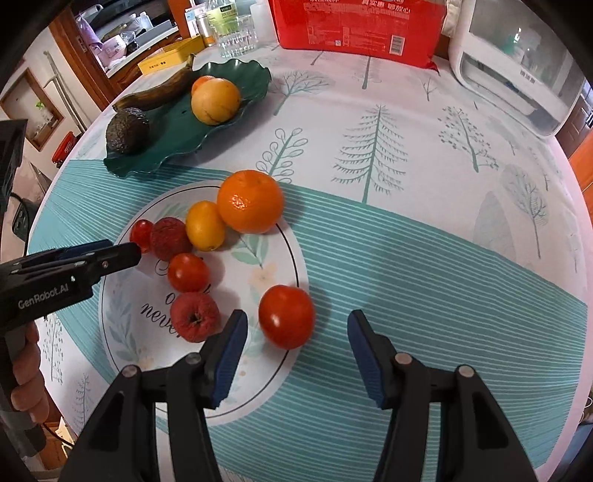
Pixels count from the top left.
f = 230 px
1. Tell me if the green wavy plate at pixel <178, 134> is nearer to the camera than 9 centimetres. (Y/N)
N
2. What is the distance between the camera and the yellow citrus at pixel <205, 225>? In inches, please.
5.5
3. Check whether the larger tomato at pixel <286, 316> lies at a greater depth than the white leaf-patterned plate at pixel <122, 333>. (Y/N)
N
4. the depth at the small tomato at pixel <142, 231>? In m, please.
0.152
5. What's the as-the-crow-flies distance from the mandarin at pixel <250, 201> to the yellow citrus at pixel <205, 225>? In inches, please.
1.4
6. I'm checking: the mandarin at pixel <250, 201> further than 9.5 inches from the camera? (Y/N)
N
